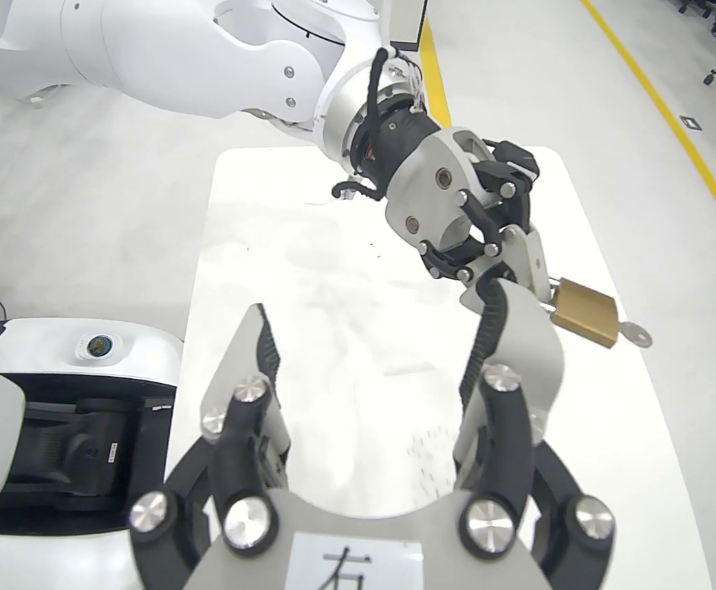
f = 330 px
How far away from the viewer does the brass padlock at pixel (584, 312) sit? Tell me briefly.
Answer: 7.3 in.
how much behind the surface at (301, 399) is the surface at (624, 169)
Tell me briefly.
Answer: Something like 47.9 in.
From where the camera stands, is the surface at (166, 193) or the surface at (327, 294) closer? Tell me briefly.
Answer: The surface at (327, 294), I think.
